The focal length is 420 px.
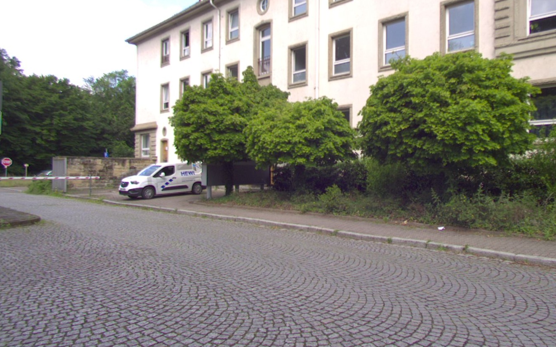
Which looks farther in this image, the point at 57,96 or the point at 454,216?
the point at 57,96

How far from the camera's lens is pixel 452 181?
1005cm

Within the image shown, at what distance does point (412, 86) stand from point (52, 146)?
74.7m

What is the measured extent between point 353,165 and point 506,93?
863cm

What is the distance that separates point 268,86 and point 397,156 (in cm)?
1420

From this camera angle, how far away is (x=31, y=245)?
8.49 m

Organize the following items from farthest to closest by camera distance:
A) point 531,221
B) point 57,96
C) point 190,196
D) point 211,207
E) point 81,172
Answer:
point 57,96
point 81,172
point 190,196
point 211,207
point 531,221

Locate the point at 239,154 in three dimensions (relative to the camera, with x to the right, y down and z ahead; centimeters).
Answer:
(-153, -74, 1720)

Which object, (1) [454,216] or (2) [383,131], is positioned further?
(2) [383,131]

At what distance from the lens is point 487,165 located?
30.1 ft

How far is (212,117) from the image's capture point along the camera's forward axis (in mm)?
16773

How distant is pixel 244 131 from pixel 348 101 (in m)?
6.01

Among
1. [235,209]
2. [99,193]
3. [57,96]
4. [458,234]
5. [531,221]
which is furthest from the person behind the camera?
[57,96]

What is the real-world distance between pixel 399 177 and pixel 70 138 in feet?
231

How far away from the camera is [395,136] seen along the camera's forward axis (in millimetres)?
10286

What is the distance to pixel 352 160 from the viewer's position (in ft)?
49.9

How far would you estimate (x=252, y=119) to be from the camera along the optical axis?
57.0ft

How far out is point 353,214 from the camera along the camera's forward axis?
1252 centimetres

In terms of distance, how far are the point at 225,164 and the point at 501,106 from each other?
12556 mm

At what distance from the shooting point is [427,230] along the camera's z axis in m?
10.3

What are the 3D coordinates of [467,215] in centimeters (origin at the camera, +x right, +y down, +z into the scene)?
(444, 97, 949)

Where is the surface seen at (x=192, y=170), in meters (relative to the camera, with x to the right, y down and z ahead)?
(-4.57, -0.20, 23.48)

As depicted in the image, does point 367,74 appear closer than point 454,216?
No
